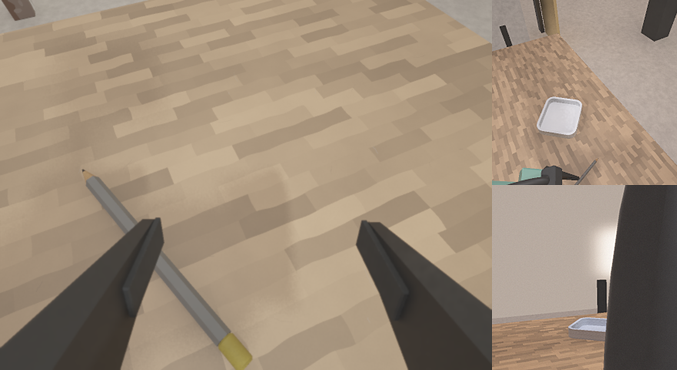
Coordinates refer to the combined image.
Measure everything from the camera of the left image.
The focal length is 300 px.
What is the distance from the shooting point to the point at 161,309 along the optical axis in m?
0.140

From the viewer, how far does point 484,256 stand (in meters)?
0.152

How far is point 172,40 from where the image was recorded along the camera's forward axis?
257mm

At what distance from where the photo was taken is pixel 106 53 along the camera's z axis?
0.816 feet

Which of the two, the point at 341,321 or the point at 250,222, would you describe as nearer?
the point at 341,321

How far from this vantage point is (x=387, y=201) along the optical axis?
170 millimetres

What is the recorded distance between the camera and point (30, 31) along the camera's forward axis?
26.8cm

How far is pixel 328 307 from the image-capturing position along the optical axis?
140 mm

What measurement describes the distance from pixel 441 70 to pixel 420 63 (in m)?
0.016

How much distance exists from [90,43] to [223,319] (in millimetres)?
250

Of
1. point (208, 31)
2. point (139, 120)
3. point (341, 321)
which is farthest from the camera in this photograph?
point (208, 31)

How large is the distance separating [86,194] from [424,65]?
10.22 inches

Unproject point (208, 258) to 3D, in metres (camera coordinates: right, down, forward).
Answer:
(-0.019, 0.038, 0.153)

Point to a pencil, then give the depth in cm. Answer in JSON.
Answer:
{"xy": [176, 281], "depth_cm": 13.9}

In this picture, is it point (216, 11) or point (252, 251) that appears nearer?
point (252, 251)

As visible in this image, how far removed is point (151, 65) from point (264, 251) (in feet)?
0.577

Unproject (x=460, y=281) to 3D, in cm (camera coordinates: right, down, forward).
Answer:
(10.4, 4.7, 14.5)

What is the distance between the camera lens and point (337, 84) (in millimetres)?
224
